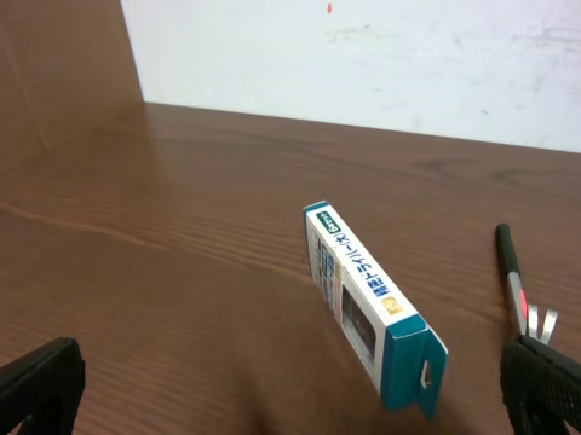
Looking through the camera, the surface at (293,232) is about 40.2cm away.
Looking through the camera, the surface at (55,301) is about 33.6cm away.
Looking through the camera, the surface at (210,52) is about 64.1cm away.
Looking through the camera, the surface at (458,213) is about 42.1cm away.
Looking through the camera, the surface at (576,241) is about 37.5cm away.
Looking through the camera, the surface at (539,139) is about 53.6cm away.
